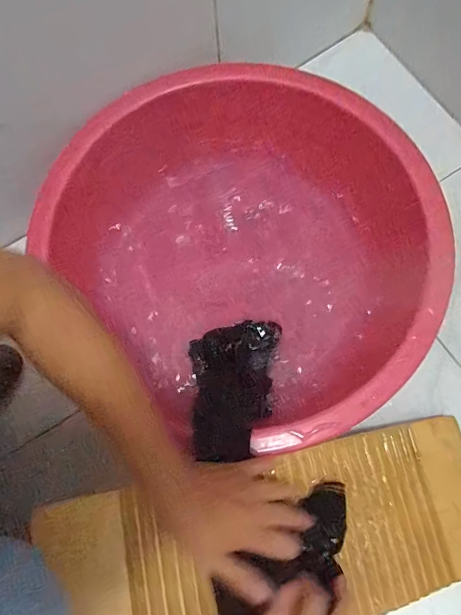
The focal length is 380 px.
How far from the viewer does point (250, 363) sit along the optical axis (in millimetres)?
539

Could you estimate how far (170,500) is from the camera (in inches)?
13.19

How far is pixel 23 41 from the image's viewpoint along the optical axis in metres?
0.476

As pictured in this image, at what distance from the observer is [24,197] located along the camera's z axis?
2.158ft

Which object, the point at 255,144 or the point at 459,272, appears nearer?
the point at 255,144

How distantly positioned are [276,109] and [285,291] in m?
0.266

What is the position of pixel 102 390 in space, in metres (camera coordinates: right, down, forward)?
(-0.115, 0.076, 0.337)

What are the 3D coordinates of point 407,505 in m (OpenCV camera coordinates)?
(0.224, 0.252, 0.464)

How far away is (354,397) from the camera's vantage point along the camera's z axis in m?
0.431

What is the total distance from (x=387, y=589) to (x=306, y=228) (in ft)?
1.610

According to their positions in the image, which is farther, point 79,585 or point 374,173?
point 374,173

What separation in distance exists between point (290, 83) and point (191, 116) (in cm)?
14.8

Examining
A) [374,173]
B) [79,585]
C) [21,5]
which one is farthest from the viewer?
[374,173]

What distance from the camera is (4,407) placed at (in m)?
0.549

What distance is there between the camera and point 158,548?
35.7cm

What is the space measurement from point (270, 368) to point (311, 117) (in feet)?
1.207

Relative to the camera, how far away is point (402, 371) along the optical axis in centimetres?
44.2

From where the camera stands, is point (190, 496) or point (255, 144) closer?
point (190, 496)

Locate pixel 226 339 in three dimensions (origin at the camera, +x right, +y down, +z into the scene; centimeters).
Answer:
(-0.5, 5.0, 56.0)

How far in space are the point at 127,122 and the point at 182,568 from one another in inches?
22.44

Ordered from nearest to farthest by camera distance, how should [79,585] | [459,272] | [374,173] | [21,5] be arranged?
[79,585] → [21,5] → [374,173] → [459,272]

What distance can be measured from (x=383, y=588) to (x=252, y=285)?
1.412ft

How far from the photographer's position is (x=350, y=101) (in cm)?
56.9
